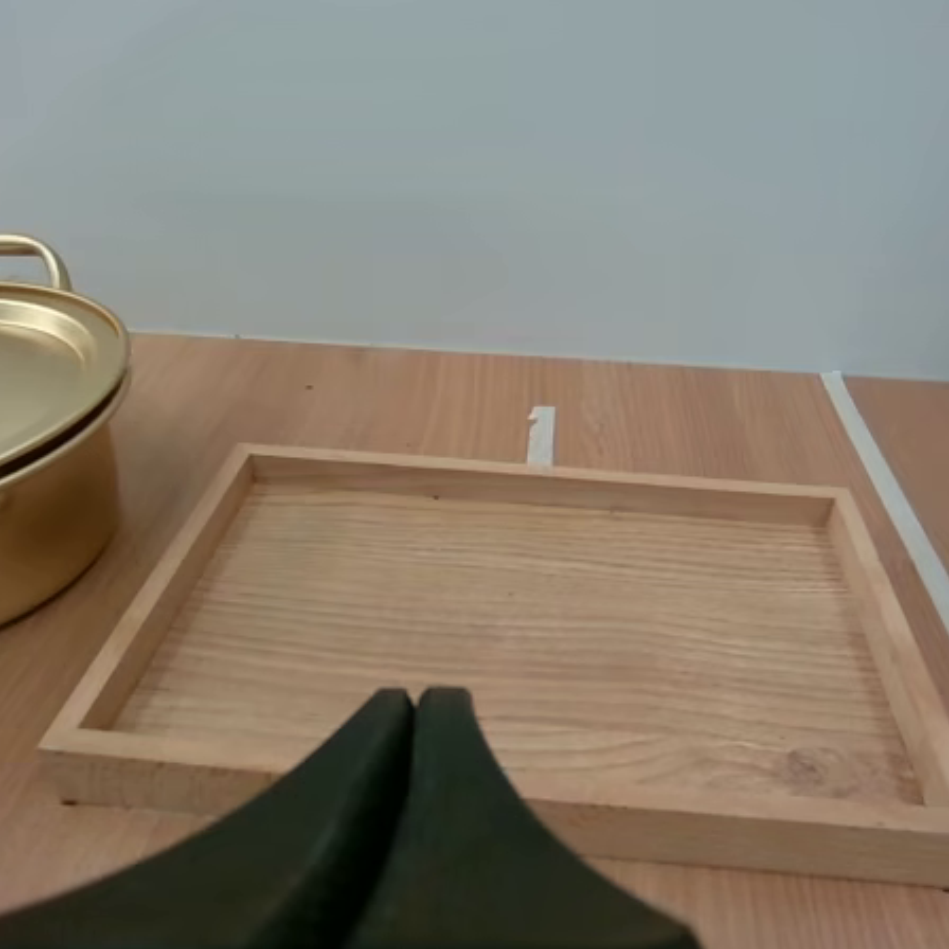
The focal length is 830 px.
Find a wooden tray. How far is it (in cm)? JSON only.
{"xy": [689, 661], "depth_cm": 28.3}
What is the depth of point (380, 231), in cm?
44.6
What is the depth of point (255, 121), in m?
0.42
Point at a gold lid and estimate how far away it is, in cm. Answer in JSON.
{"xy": [11, 359], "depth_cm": 30.6}
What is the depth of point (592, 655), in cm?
28.5
